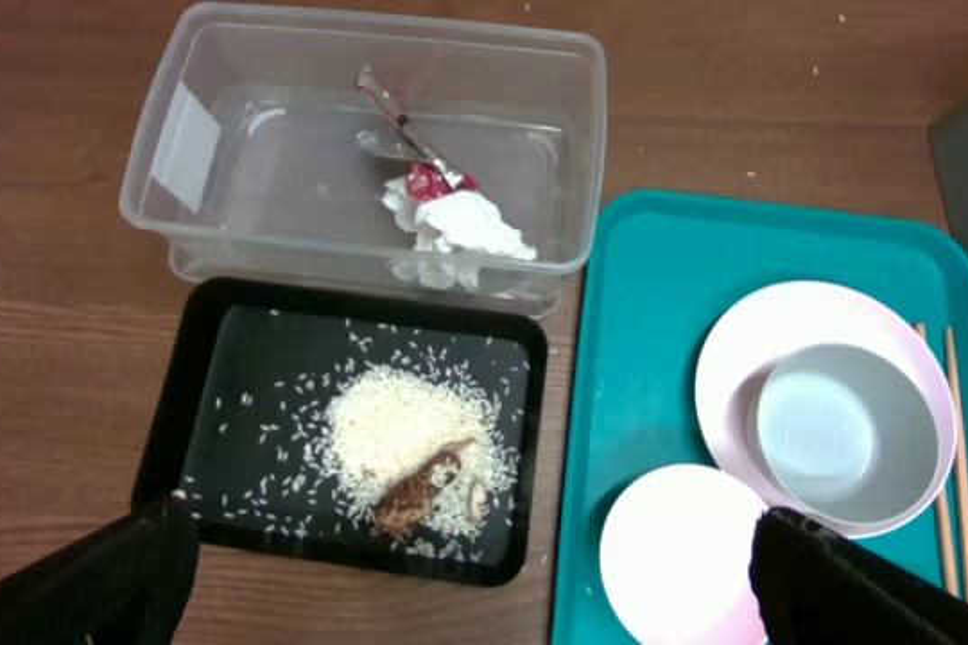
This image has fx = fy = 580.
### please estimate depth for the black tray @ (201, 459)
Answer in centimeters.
43.2 cm

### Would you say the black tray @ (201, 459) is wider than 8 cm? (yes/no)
Yes

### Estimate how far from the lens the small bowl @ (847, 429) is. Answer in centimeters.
42.4 cm

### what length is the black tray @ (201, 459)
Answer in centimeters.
26.9 cm

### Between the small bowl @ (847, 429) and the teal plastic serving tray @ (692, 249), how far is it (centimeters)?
17.5 cm

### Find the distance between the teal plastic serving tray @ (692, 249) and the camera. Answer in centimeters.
47.4 cm

